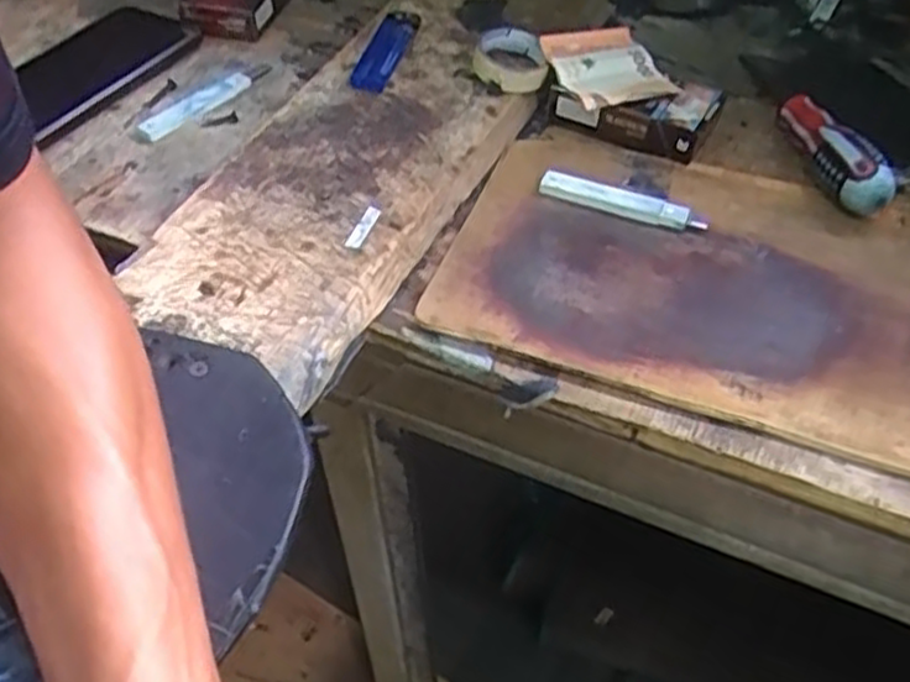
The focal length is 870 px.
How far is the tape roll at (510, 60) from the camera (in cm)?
54.6
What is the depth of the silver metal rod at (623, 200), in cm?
47.8
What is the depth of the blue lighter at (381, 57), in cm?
56.7
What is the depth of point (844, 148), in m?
0.487
